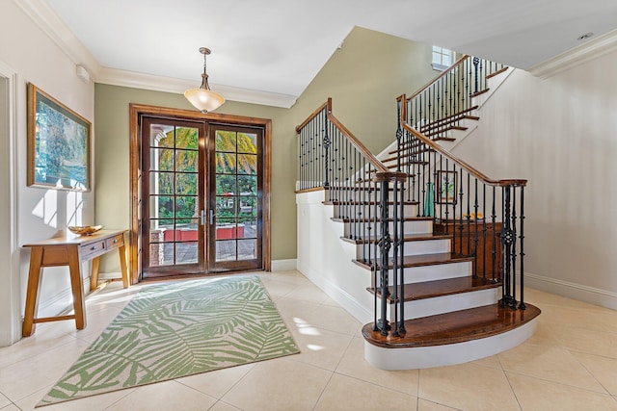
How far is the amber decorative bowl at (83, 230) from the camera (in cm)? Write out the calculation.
Opposite edges: (68, 228), (102, 228)
Physical span ≈ 36.4 cm
Apparent span = 102 - 68 = 34 px
Focal length ≈ 270 px
Depth = focal length · physical span / apparent span = 270 · 36.4 / 34 = 289.1 cm
